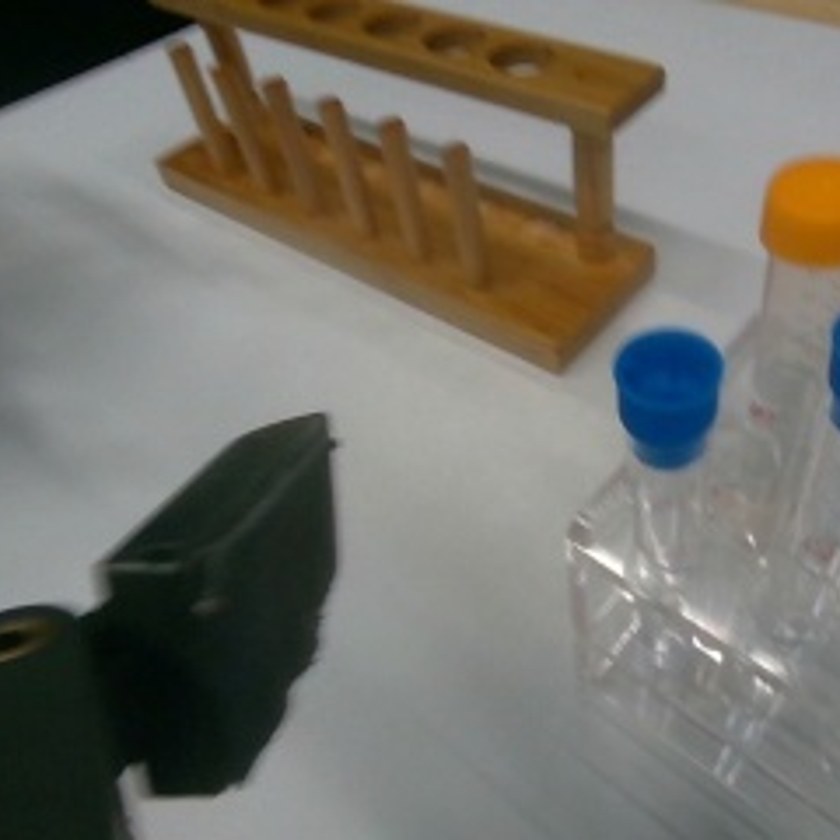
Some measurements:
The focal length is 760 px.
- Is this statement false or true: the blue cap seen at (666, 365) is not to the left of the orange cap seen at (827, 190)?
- False.
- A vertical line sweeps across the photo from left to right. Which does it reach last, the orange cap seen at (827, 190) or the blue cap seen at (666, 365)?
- The orange cap.
